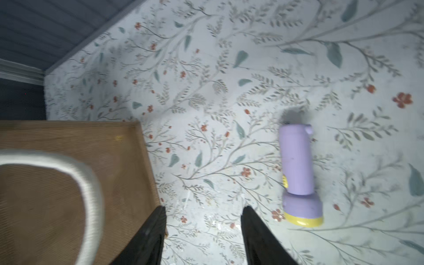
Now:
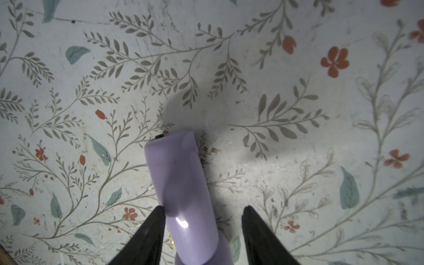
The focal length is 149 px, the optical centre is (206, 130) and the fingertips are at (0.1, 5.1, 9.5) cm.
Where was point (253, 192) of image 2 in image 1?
[338, 171]
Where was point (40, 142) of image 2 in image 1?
[206, 121]
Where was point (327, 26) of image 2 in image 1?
[396, 82]
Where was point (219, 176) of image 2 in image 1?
[314, 157]
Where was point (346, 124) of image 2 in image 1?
[412, 136]
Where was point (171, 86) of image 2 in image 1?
[293, 102]
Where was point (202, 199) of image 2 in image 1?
[308, 159]
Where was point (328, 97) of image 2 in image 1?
[397, 118]
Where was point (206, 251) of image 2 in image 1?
[306, 188]
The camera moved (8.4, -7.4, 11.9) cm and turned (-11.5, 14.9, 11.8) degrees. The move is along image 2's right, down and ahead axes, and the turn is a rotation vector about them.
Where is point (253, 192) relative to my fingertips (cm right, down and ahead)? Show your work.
Same point in image 1: (338, 171)
Lens distortion: small
With the camera's turn undone = (338, 171) rotated by (11.5, -14.9, -11.8) degrees = (281, 117)
Disparity in y = 117 - 192 = -75 px
Pixels from centre = 117 - 130 = -13 px
Depth = (focal length * move down - pixels from centre * move ahead) / disparity = (149 * (-7.4) - (-13) * 11.9) / (-75) = (-1102.6 - (-154.7)) / (-75) = -947.9 / (-75) = 12.6 cm
Right of the camera ≈ 4.0 cm
Down from the camera ≈ 4.9 cm
Offset = (right, down, depth) - fingertips = (4.0, 4.9, 12.6) - (0.1, 5.1, 9.5) = (3.9, -0.2, 3.1) cm
Would closing now pinch that exact spot? no
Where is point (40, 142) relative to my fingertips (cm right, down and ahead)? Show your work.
Same point in image 1: (206, 121)
Lens distortion: small
With the camera's turn undone = (206, 121) rotated by (11.5, -14.9, -11.8) degrees = (161, 94)
Disparity in x = 161 - 40 = 121 px
Pixels from centre = 161 - 206 = -45 px
Depth = (focal length * move right - pixels from centre * move ahead) / disparity = (149 * 8.4 - (-45) * 11.9) / 121 = (1251.6 - (-535.5)) / 121 = 1787.1 / 121 = 14.8 cm
Right of the camera = (x - centre x) * depth / focal length = (40 - 206) * 14.8 / 149 = -16.5 cm
Down from the camera = (y - centre y) * depth / focal length = (142 - 130) * 14.8 / 149 = 1.2 cm
Offset = (right, down, depth) - fingertips = (-16.5, 1.2, 14.8) - (0.1, 5.1, 9.5) = (-16.6, -3.9, 5.3) cm
Would closing now pinch that exact spot? no
